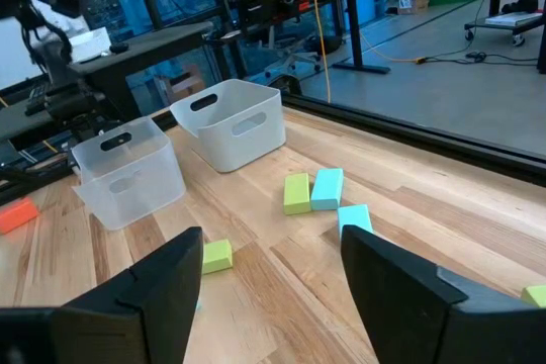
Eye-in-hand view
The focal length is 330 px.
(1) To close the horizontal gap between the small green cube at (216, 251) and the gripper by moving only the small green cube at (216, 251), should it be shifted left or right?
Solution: right
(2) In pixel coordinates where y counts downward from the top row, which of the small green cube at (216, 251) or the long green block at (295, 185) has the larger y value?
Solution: the small green cube
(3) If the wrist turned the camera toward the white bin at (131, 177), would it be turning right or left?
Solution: left
